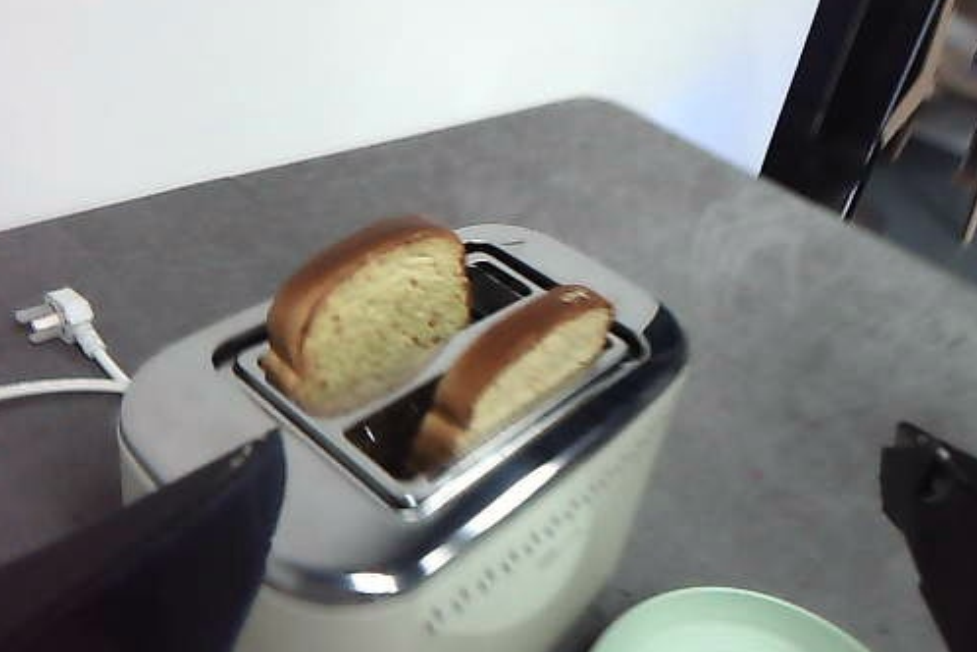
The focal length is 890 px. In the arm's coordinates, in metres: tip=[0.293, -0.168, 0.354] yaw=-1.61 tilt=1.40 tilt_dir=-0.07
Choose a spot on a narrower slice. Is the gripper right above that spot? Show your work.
Narrower slice: at (518, 364)
Spot straight below the gripper: below the picture
Offset right in the picture: about -0.005 m
Offset up in the picture: about 0.187 m
Picture right, in the arm's axes = (cos(yaw), sin(yaw)) = (cos(-1.61), sin(-1.61)) = (-0.039, -0.999)
Picture up, in the arm's axes = (-sin(yaw), cos(yaw)) = (0.999, -0.039)
Move = offset right * picture right + offset up * picture up = -0.005 * (-0.039, -0.999) + 0.187 * (0.999, -0.039) = (0.187, -0.002) m
New position = tip + move = (0.293, -0.168) + (0.187, -0.002) = (0.480, -0.170) m
Distance to move = sqrt(0.187^2 + (-0.002)^2) = 0.187 m
Lined up (within 0.02 m)? 0.187 >= 0.02, so no
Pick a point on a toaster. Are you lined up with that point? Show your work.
Toaster: at (409, 482)
Spot straight below the gripper: below the picture
Offset right in the picture: about -0.039 m
Offset up in the picture: about 0.150 m
Picture right, in the arm's axes = (cos(yaw), sin(yaw)) = (cos(-1.61), sin(-1.61)) = (-0.039, -0.999)
Picture up, in the arm's axes = (-sin(yaw), cos(yaw)) = (0.999, -0.039)
Move = offset right * picture right + offset up * picture up = -0.039 * (-0.039, -0.999) + 0.150 * (0.999, -0.039) = (0.151, 0.033) m
New position = tip + move = (0.293, -0.168) + (0.151, 0.033) = (0.444, -0.135) m
Distance to move = sqrt(0.151^2 + 0.033^2) = 0.155 m
Lined up (within 0.02 m)? 0.155 >= 0.02, so no
